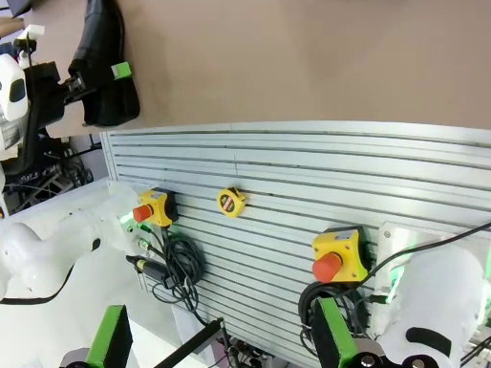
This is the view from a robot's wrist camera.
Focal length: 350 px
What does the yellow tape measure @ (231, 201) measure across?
0.061 m
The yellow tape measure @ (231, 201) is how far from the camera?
Roughly 0.711 m.
